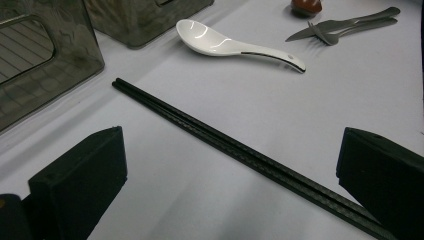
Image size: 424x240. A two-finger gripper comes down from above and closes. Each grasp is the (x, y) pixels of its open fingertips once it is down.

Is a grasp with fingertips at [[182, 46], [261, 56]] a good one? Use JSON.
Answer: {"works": false, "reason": "too_narrow"}

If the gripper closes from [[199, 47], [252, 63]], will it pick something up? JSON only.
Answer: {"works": false, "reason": "too_narrow"}

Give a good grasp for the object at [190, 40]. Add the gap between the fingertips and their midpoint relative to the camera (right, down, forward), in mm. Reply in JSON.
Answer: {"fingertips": [[213, 77], [228, 31]], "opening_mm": 82, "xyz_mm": [10, -70, 222]}

